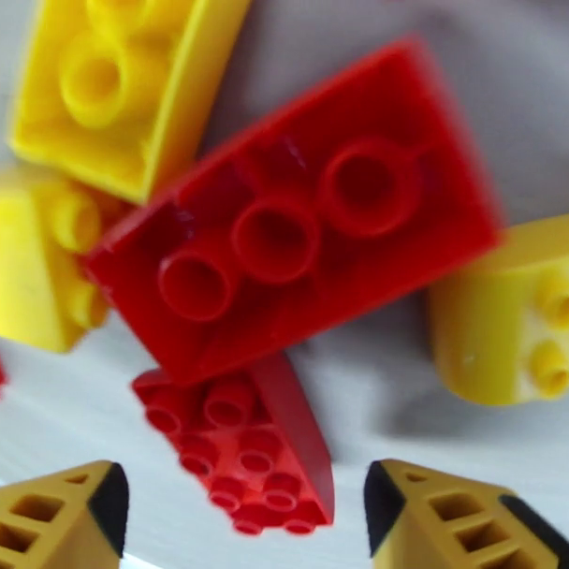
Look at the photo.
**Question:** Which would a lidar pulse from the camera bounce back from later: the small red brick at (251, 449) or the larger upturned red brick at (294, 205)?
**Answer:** the small red brick

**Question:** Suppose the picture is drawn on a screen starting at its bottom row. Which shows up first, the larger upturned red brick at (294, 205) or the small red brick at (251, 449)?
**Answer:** the small red brick

